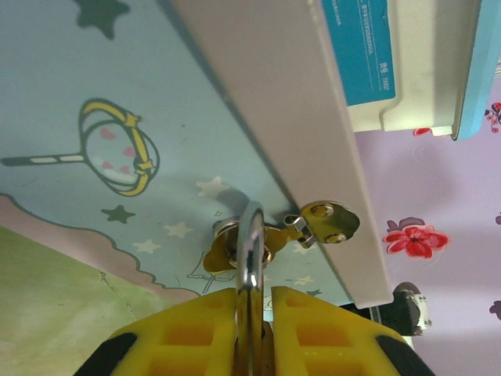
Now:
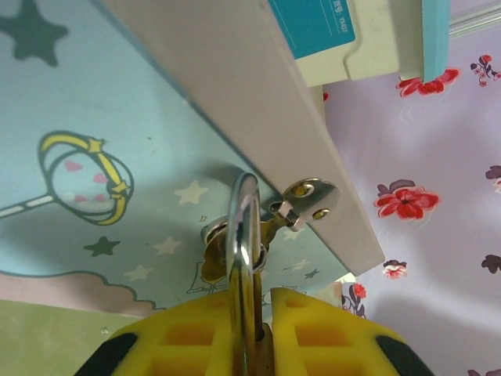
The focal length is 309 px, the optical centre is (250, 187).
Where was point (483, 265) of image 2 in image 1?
[491, 310]
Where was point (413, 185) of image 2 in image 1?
[423, 223]
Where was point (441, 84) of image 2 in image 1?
hidden
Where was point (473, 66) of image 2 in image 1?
[486, 112]
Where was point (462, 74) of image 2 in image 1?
hidden
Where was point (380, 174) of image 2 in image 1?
[389, 210]
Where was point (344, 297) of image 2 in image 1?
hidden
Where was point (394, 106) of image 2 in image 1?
[406, 144]
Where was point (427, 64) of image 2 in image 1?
[462, 126]
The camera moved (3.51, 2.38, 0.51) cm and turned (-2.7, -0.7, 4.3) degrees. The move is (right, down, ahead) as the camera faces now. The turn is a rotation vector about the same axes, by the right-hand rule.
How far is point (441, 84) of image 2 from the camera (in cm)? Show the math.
In image 1: hidden, so can't triangulate
Depth ≈ 65.5 cm
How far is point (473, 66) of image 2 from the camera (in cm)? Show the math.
In image 1: (486, 112)
Lens distortion: small
Corrected for the turn = (486, 112) rotated by (2.7, 0.7, -4.3) degrees = (488, 77)
Parallax in x = 488 − 473 = 15 px
Pixels from centre = 488 − 250 = 238 px
Depth = (focal length × move right − pixels from centre × move ahead) / parallax = (309 × 3.51 − 238 × 0.51) / 15 = (1084.59 − 121.38) / 15 = 963.21 / 15 = 64.2 cm
